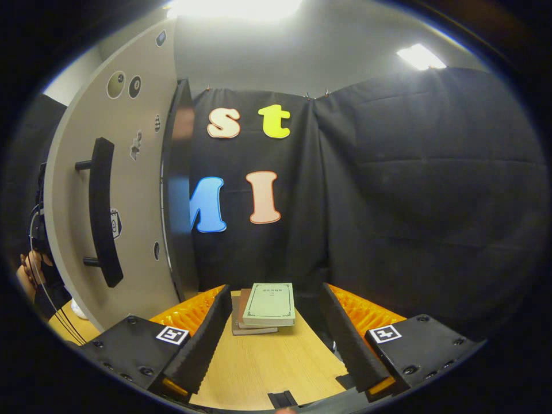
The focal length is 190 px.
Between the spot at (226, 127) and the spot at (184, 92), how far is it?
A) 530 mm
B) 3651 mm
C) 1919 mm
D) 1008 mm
A
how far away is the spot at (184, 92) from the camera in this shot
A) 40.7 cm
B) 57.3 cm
A
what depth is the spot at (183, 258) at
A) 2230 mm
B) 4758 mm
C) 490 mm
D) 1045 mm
C
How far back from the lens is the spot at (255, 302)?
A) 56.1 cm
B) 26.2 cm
A
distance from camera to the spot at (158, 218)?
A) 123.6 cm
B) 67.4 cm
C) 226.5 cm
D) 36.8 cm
D
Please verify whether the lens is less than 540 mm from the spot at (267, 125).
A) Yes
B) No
B
